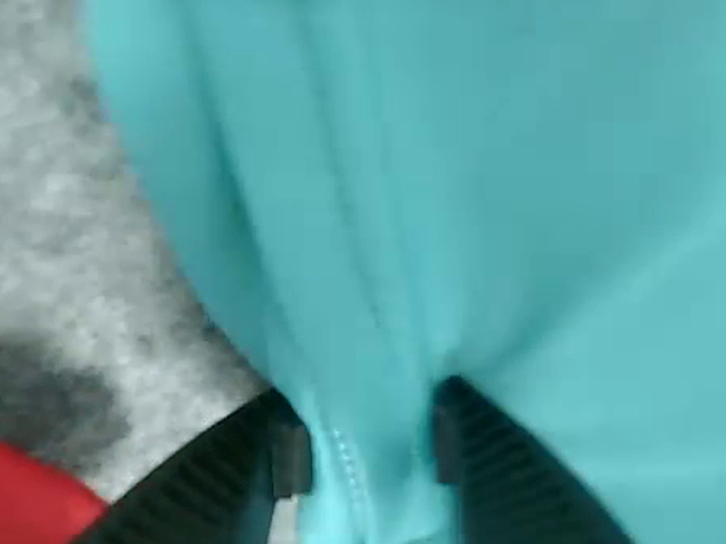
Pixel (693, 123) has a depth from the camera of 0.098 metres.
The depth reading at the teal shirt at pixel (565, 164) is 0.098 metres.
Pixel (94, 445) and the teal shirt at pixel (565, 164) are 0.082 metres apart.
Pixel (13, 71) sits 0.083 metres from the camera.
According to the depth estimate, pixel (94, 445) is 0.112 metres from the camera.
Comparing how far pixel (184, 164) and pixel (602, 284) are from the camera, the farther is pixel (602, 284).
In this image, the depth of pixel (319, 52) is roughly 0.085 metres.
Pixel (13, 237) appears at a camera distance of 0.094 metres.
